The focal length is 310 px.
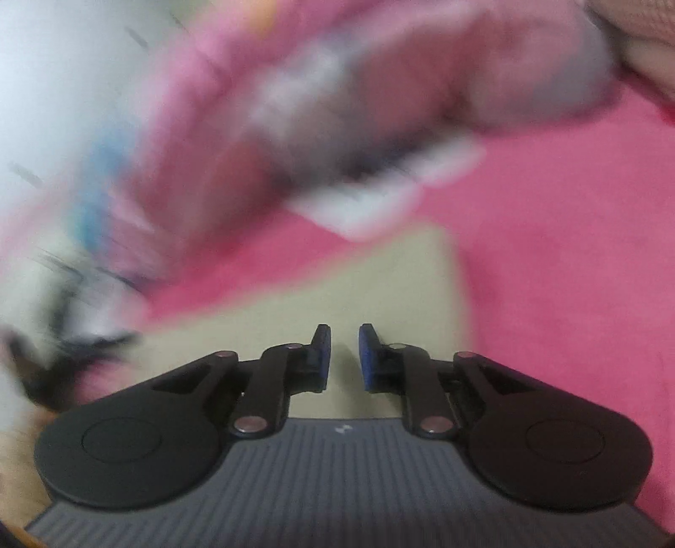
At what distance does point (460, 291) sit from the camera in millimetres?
173

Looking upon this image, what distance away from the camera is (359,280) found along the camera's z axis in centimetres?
19.3

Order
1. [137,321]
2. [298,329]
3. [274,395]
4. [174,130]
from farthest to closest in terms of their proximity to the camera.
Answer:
1. [137,321]
2. [174,130]
3. [298,329]
4. [274,395]

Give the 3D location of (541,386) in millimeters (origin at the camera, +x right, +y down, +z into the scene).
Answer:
(50, 31, 64)

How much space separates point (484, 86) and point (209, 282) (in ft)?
1.398

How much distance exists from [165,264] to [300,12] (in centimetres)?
47.2

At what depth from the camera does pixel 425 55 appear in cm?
22.9

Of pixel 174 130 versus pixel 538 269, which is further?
pixel 174 130

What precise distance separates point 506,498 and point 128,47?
2619mm

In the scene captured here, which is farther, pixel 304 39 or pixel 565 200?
pixel 304 39

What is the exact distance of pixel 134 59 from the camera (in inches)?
58.11

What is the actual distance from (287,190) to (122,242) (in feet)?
1.177

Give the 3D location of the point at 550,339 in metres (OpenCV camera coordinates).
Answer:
(0.096, 0.034, 0.120)

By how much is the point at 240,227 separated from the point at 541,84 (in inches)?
17.96

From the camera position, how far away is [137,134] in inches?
14.53

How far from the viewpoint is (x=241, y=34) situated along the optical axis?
0.294m

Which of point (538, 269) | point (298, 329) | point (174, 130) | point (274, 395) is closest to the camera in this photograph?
point (274, 395)

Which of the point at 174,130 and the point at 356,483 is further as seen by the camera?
the point at 174,130

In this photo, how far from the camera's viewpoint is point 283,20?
28.2 centimetres

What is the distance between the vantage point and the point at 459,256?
0.631 ft

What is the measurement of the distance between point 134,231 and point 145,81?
1.884 m

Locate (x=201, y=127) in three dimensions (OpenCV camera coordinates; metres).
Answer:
(-0.190, -0.185, 0.367)

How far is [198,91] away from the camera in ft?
1.089
